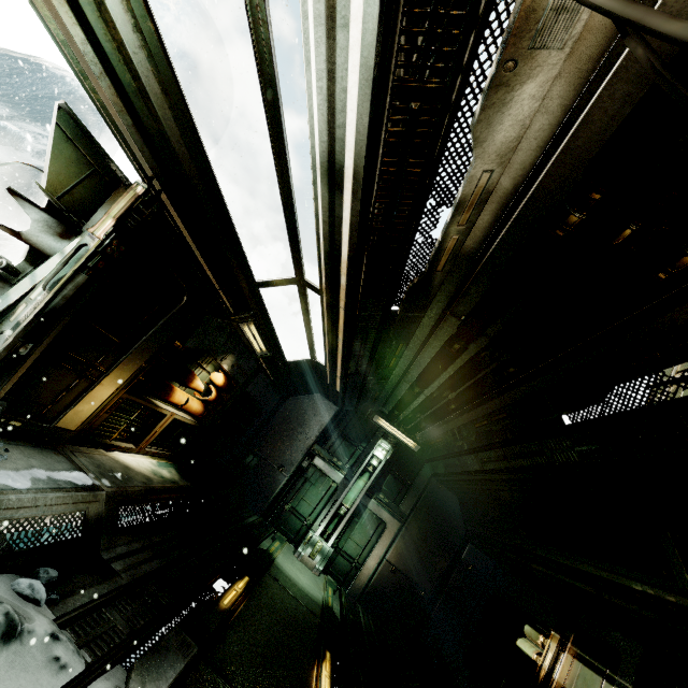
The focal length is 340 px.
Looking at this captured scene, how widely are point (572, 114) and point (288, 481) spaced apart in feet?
35.2

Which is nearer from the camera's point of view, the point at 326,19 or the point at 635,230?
the point at 326,19

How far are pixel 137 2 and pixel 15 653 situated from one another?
4159 millimetres

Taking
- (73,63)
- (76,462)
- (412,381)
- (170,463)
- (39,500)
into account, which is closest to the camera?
(73,63)

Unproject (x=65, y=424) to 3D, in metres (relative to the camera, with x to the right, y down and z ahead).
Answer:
(-3.25, 0.93, 4.01)

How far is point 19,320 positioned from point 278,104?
2.76 meters

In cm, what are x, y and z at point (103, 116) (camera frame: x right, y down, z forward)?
(-187, -177, 267)

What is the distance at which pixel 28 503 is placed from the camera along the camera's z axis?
299cm

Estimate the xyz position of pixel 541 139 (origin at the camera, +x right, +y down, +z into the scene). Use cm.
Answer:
(136, -141, 236)

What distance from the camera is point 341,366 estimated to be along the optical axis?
7.41 meters

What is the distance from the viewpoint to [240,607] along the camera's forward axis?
4883 millimetres

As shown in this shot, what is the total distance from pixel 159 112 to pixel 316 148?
4.04 ft

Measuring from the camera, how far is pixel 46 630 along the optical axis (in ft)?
8.14

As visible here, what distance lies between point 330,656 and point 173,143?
7.20 metres

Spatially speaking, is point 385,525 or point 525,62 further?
point 385,525

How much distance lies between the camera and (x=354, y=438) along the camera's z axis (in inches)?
443

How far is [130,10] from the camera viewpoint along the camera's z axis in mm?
2104

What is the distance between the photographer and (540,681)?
635 centimetres

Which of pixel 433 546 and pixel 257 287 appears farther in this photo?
pixel 433 546

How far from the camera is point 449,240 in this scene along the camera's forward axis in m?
3.45

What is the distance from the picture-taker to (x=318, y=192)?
10.7 feet

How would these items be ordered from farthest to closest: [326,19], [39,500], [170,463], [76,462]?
[170,463] > [76,462] > [39,500] > [326,19]

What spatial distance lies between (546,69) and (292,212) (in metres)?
2.51
